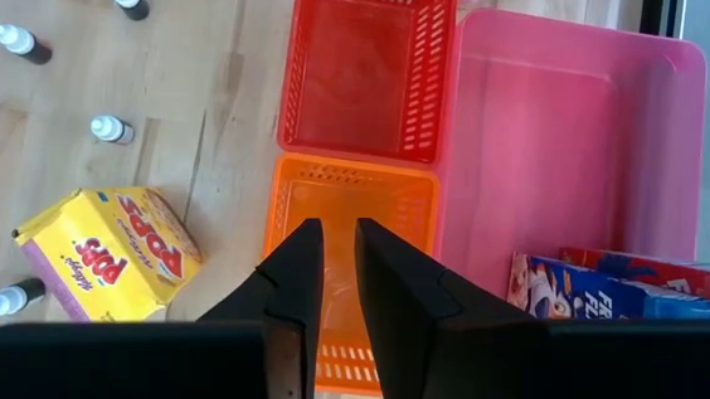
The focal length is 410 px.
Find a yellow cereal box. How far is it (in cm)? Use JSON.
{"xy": [107, 247], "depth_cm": 19.6}
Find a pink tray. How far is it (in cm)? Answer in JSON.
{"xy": [569, 165], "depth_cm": 34.8}
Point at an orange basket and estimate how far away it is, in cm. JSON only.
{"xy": [331, 190], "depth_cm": 32.9}
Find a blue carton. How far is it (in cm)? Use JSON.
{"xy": [558, 291], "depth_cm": 28.0}
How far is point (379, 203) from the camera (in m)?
0.332
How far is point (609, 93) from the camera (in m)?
0.353
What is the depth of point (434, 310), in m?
0.062
